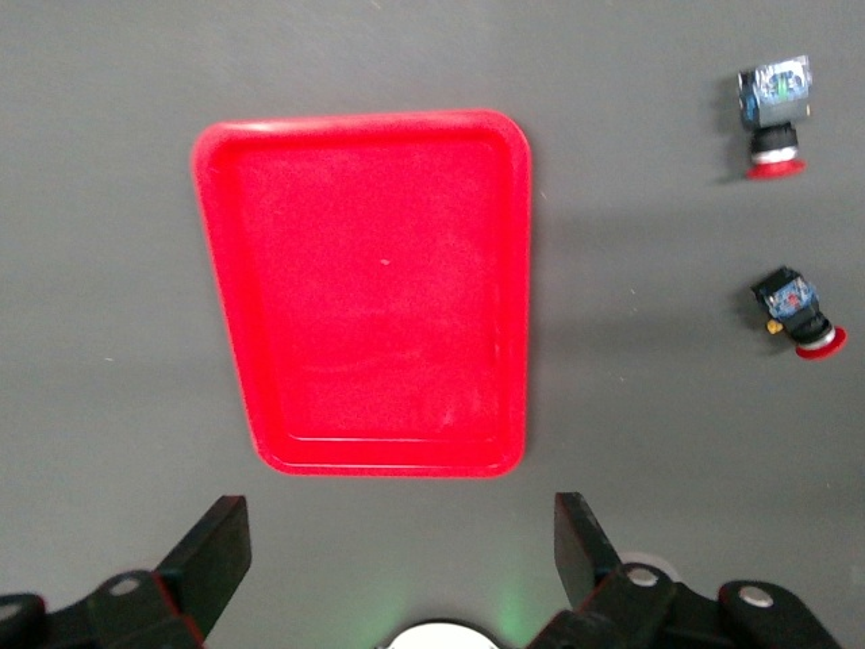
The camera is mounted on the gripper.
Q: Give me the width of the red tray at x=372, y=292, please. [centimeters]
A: 27.3
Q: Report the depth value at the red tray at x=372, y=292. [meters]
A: 0.469
